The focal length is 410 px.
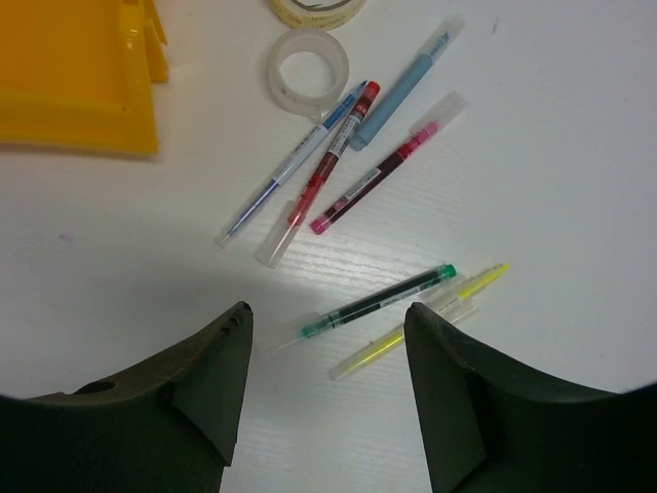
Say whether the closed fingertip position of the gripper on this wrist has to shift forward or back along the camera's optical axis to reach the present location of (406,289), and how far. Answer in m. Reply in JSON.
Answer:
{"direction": "forward", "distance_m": 0.118}

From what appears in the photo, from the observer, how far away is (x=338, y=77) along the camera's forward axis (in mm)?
260

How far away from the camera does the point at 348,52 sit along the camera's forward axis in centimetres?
27.1

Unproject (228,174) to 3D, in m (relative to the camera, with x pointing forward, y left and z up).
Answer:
(0.254, 0.066, 0.047)

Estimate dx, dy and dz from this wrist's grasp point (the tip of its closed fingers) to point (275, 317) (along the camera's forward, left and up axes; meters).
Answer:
(0.107, 0.035, -0.020)

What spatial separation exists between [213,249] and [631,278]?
0.306 meters

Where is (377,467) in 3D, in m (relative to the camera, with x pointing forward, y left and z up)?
(0.263, -0.029, -0.144)

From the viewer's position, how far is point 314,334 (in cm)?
25.6

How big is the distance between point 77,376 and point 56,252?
0.074m

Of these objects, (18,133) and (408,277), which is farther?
(408,277)

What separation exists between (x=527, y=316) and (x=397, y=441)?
0.125 metres

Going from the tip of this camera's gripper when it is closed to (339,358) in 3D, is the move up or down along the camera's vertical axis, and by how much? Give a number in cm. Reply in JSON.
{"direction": "down", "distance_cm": 4.8}

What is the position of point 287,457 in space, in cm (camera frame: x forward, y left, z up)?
(25.4, 2.9, -13.2)

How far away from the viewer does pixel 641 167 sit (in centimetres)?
30.8

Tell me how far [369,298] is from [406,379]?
61mm

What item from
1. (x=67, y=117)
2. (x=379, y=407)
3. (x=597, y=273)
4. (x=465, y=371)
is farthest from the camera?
(x=597, y=273)

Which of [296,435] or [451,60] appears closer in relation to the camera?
[296,435]

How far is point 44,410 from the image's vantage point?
43mm

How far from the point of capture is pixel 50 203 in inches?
9.29

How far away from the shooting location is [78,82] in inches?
9.34

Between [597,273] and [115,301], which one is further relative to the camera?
[597,273]

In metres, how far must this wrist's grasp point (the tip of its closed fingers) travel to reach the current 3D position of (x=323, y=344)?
0.118

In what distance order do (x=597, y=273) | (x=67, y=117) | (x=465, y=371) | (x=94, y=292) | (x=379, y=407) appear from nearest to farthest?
(x=465, y=371) → (x=67, y=117) → (x=94, y=292) → (x=379, y=407) → (x=597, y=273)

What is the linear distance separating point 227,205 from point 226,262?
0.035 m

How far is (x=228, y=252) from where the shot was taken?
0.252m

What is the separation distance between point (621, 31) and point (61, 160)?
408 mm

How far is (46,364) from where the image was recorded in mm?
232
